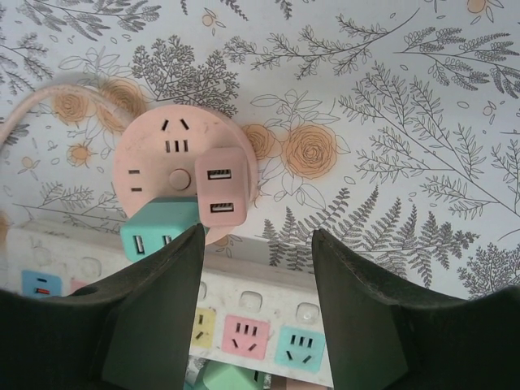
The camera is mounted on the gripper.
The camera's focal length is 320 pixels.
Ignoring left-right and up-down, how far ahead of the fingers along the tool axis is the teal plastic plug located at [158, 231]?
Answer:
About 1.7 cm.
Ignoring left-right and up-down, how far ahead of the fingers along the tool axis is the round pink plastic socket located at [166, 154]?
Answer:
About 7.9 cm.
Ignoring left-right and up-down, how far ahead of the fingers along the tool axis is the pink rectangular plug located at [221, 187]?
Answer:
About 3.6 cm.
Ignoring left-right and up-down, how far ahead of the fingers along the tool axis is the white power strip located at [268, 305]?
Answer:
About 0.6 cm.
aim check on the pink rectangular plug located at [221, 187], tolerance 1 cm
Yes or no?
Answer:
No.
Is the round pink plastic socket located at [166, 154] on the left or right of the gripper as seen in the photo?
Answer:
Left.
